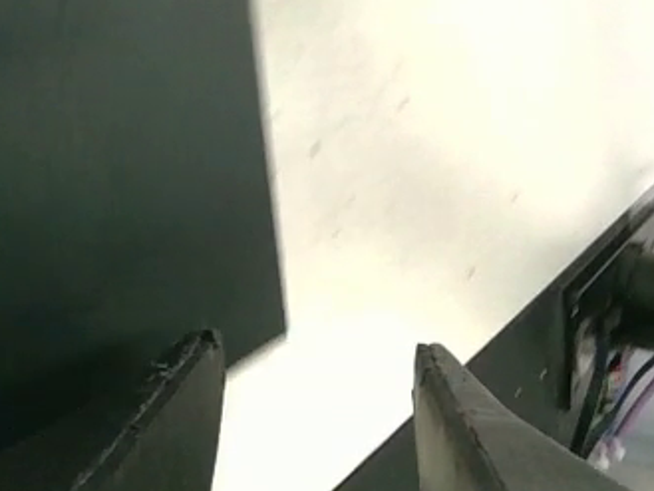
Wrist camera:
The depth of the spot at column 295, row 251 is 0.234 meters.
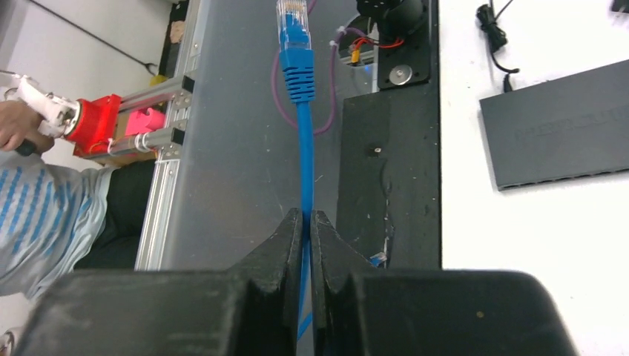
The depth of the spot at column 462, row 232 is 0.351 meters.
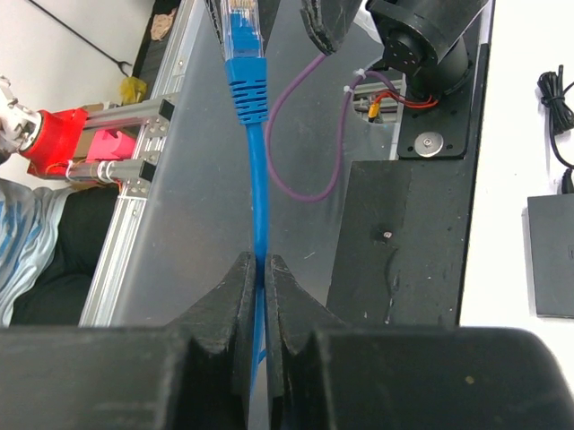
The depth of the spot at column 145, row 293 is 0.604 meters.
